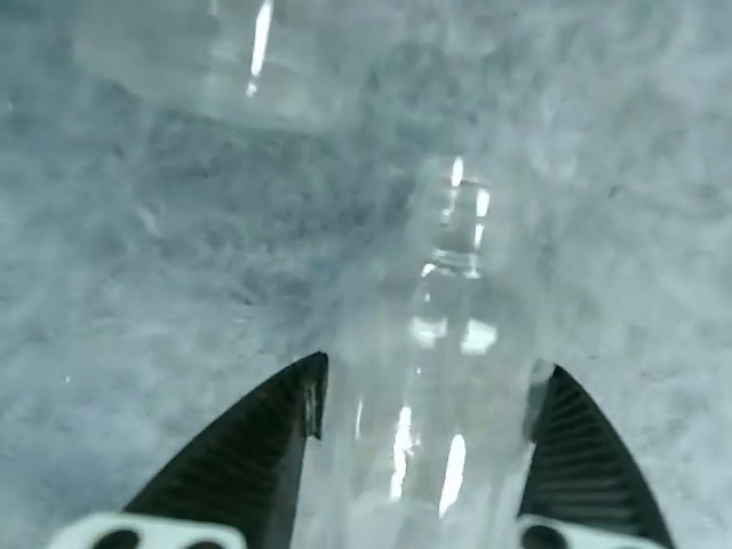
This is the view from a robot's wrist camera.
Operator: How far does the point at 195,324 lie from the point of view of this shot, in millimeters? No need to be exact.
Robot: 128 millimeters.
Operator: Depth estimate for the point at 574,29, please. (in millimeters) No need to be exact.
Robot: 90 millimeters.
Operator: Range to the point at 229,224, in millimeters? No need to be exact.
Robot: 114 millimeters.
